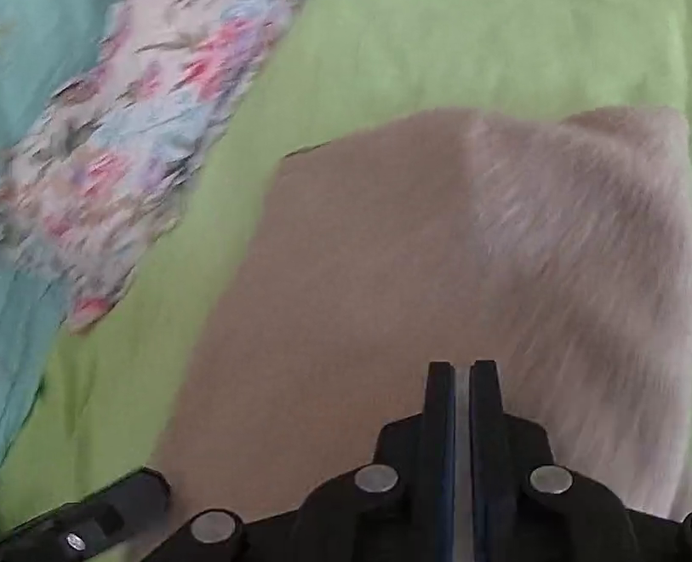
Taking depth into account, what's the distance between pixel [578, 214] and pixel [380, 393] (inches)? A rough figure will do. 3 in
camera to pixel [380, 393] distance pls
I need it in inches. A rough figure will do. 6 in
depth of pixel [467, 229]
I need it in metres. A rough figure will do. 0.16 m
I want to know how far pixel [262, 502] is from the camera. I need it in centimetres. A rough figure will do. 16 cm
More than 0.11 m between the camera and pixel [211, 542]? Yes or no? no
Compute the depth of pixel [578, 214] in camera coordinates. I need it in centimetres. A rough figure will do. 14 cm
